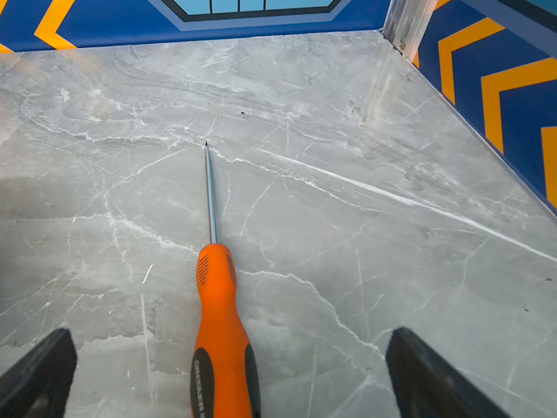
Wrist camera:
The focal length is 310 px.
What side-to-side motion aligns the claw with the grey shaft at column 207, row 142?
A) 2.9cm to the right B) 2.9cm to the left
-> B) 2.9cm to the left
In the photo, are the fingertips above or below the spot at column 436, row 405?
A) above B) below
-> A) above
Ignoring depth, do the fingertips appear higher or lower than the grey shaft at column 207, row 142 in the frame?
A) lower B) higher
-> A) lower
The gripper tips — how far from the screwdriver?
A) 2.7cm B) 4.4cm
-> B) 4.4cm
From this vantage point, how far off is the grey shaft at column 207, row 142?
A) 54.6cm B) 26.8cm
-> B) 26.8cm
